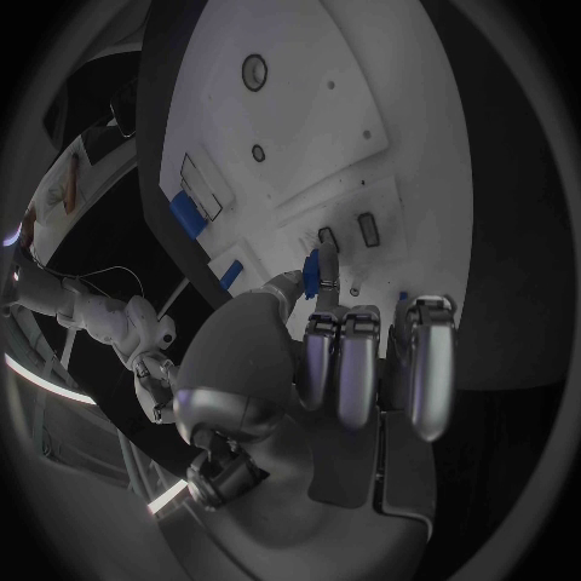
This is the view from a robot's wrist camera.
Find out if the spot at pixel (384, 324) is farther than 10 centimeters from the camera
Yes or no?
yes
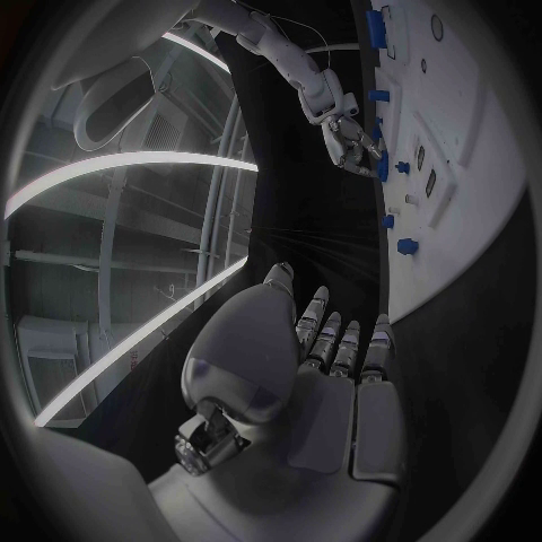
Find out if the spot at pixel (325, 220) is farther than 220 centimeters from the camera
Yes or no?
no
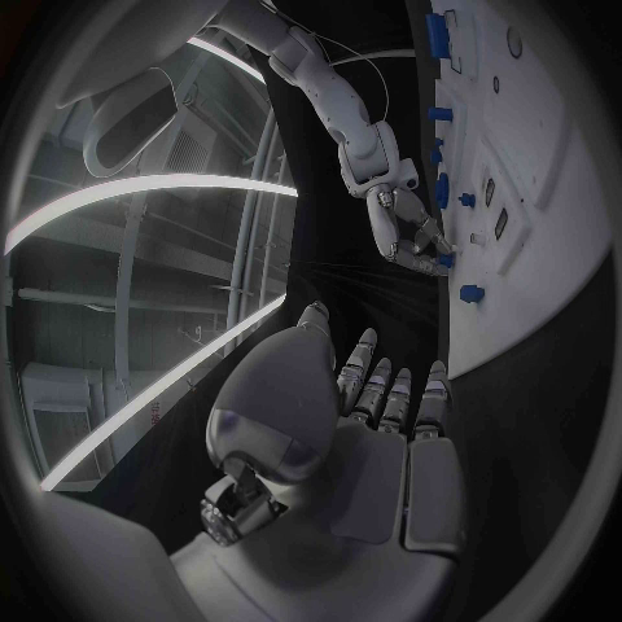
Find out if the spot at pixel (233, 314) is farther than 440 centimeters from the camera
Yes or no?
no
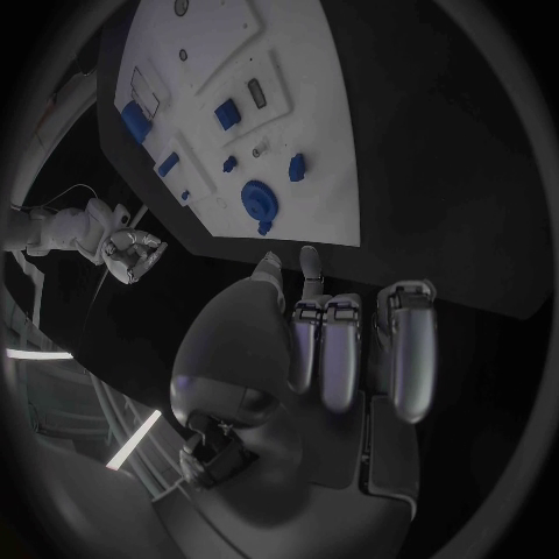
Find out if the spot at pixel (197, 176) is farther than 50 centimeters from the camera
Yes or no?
no
